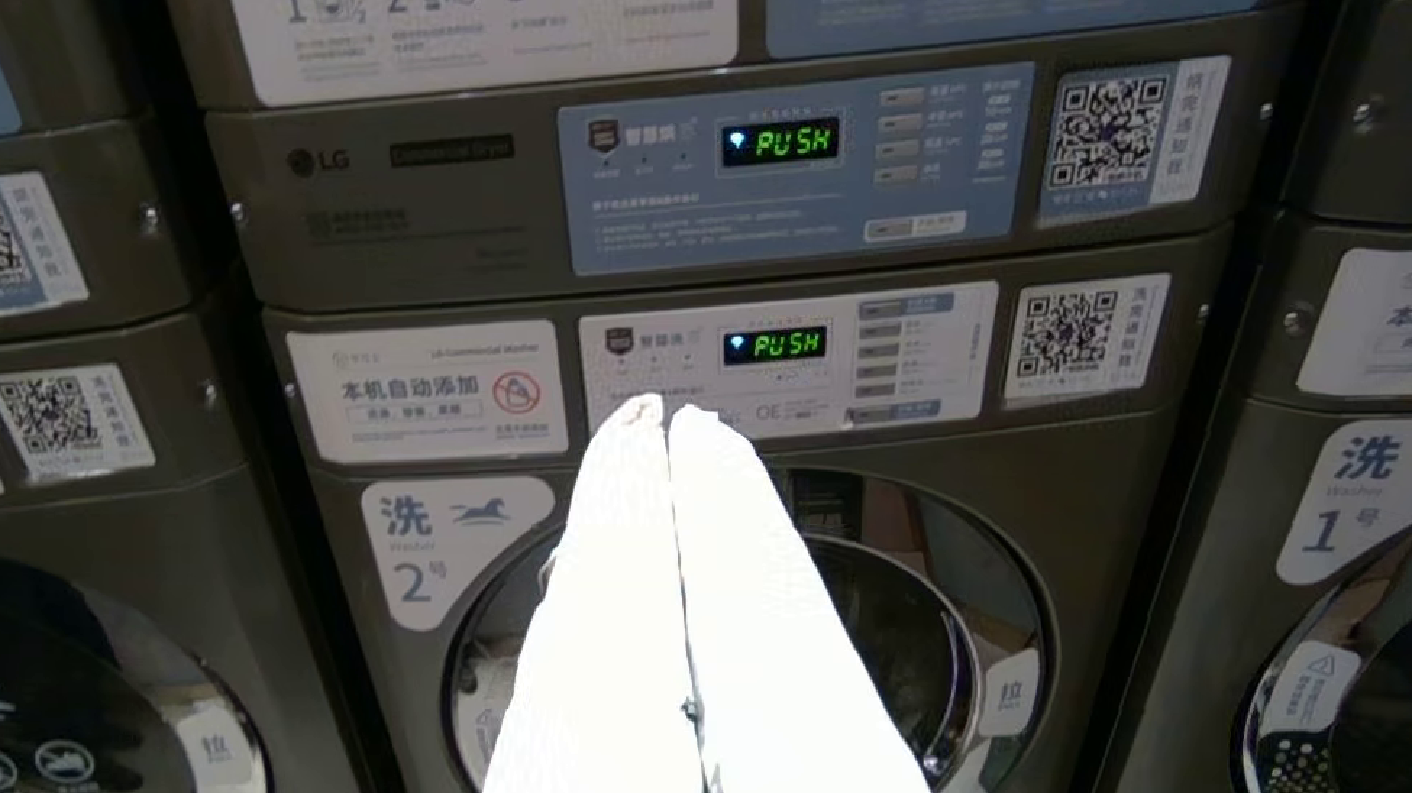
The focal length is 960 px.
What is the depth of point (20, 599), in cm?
79.8
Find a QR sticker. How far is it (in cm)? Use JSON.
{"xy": [65, 407], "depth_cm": 69.2}
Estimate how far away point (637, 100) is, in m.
0.558
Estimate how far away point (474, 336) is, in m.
0.648
